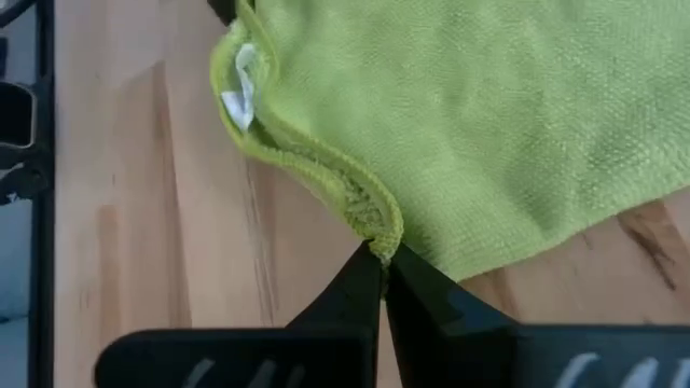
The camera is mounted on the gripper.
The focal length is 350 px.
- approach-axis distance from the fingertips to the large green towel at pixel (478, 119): 2.8 cm
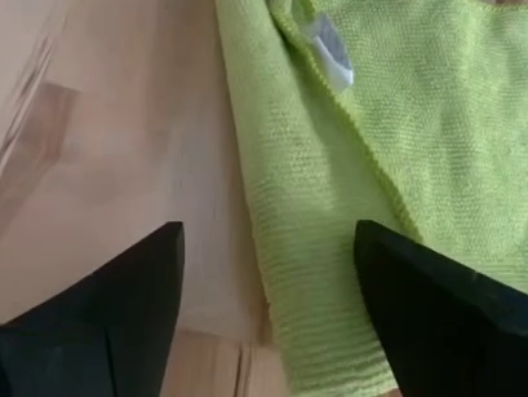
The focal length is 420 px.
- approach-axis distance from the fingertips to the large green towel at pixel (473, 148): 5.1 cm
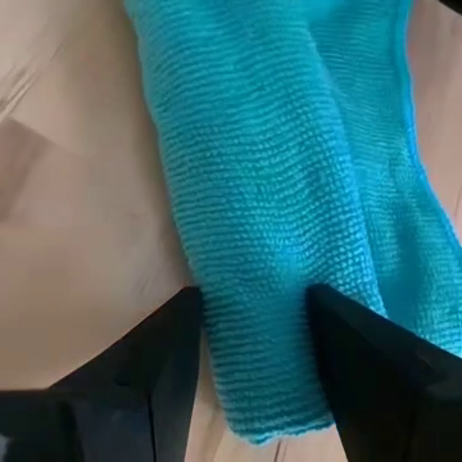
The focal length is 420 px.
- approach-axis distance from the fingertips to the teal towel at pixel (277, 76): 2.9 cm
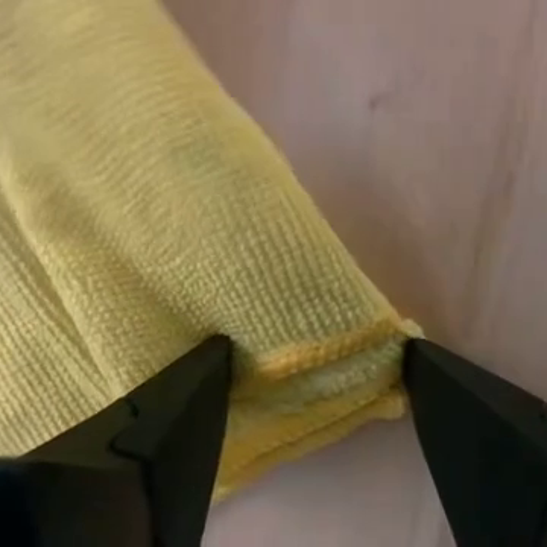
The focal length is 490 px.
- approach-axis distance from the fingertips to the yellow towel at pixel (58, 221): 0.9 cm
